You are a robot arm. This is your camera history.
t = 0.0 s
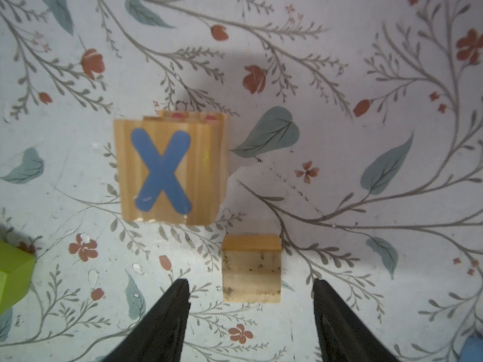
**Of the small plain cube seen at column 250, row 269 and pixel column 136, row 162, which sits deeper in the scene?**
the small plain cube seen at column 250, row 269

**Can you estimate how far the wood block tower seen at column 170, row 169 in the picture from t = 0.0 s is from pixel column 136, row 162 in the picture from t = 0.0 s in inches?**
roughly 0.4 in

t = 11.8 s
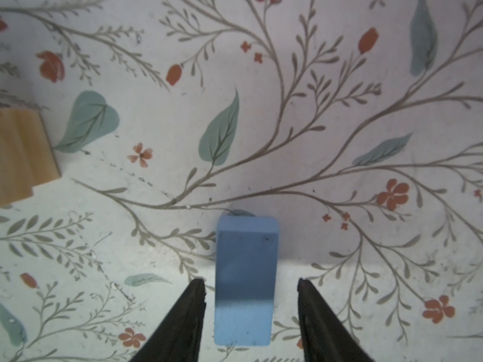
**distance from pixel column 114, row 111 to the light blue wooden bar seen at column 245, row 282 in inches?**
roughly 3.6 in

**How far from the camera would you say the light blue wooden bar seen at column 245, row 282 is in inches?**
roughly 3.3 in

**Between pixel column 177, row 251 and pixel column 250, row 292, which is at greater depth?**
pixel column 177, row 251

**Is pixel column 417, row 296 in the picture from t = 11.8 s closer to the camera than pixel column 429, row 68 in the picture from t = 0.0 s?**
nope

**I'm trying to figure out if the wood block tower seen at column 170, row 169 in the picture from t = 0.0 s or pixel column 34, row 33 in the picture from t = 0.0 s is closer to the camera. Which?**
the wood block tower seen at column 170, row 169 in the picture from t = 0.0 s

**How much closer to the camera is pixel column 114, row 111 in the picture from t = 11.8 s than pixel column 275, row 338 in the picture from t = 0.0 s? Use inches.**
1.3 in

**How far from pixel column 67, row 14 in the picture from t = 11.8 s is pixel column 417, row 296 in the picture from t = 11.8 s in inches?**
roughly 8.5 in

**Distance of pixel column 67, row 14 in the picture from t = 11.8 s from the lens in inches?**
roughly 3.4 in

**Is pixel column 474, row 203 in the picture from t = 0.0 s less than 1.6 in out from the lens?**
nope

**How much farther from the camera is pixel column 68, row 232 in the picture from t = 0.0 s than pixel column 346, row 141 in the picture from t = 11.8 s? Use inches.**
1.1 in

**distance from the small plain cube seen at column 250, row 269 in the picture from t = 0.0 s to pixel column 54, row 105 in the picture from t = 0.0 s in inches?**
roughly 4.9 in

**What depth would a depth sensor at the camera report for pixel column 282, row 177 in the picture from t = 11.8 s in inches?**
roughly 3.9 in

